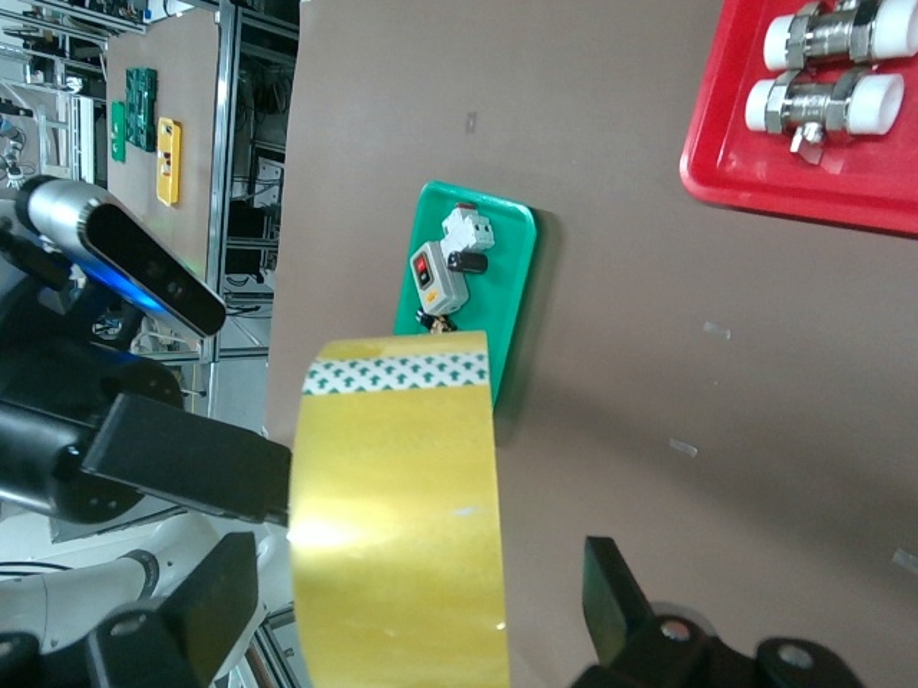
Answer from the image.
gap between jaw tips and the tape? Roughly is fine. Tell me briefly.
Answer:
The gap between the jaw tips and the tape is about 2 inches.
